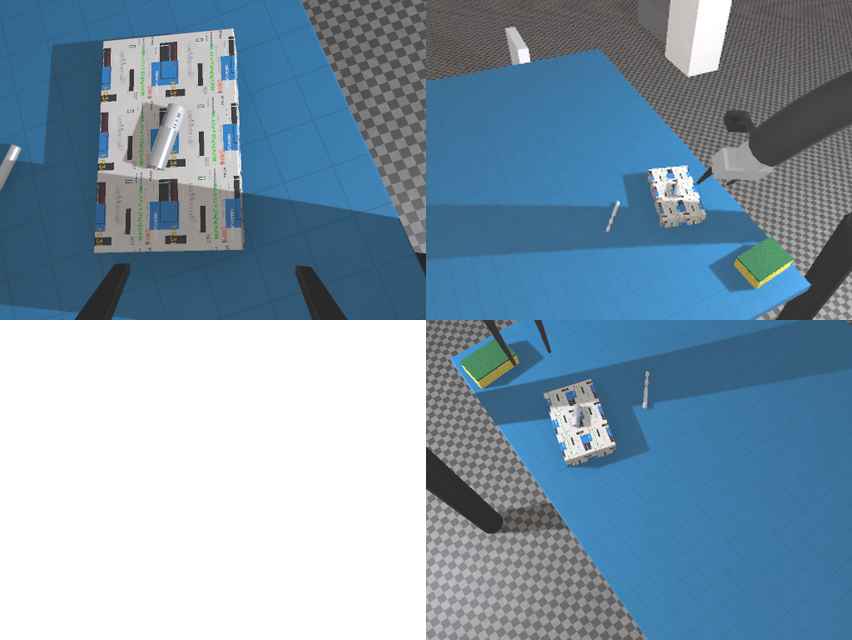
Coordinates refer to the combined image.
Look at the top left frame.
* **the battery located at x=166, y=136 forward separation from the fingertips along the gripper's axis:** 134 mm
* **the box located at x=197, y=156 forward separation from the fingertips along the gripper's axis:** 138 mm
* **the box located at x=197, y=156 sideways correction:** left by 13 mm
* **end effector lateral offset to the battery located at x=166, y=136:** left by 36 mm
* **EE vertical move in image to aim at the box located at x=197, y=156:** up
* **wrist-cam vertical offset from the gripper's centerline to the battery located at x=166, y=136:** up by 27 mm
